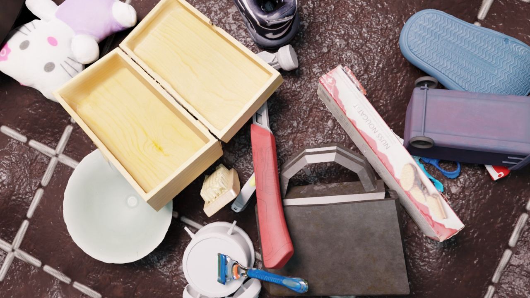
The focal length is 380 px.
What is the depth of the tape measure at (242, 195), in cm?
57.2
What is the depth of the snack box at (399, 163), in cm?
54.3
